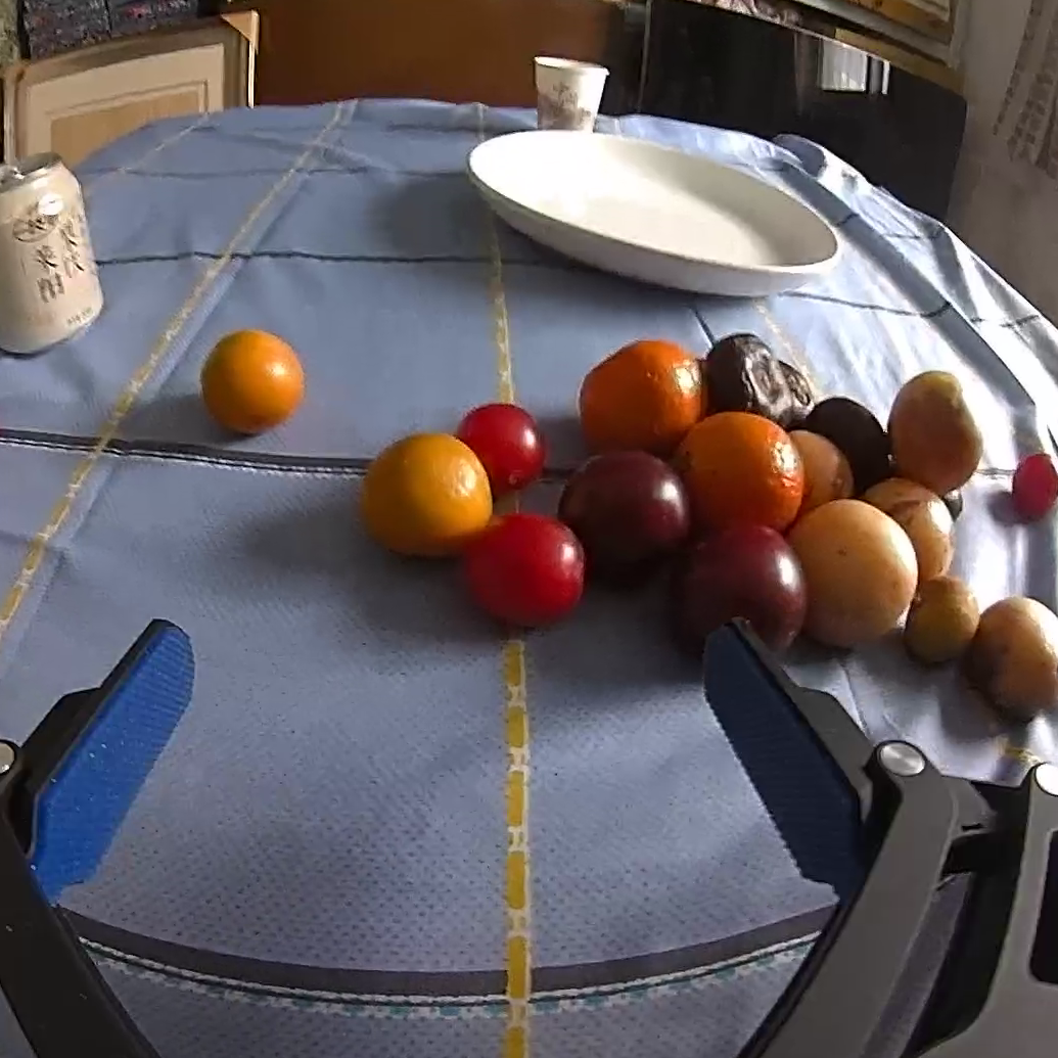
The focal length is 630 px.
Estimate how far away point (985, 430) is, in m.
0.261
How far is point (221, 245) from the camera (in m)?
0.354
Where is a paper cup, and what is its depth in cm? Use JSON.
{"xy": [566, 86], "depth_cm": 52.3}
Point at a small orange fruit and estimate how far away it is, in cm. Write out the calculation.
Pixel: (248, 376)
Edges: (214, 418), (288, 345)
Span in pixels = sqrt((288 - 214)^2 + (418 - 345)^2) = 104 px
True span ≈ 3.8 cm
Distance from the camera = focal length * true span / span in pixels = 630 * 3.8 / 104 = 23.0 cm
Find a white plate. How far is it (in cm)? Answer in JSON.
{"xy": [640, 211], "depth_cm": 41.8}
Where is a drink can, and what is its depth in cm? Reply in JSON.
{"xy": [27, 238], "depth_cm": 23.0}
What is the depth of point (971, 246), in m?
1.232
